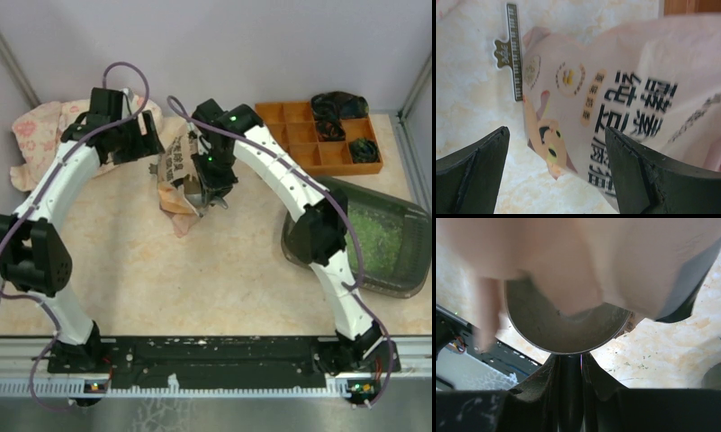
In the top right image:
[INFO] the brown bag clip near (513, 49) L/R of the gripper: Left.
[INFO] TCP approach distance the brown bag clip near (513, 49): 6.8 inches.
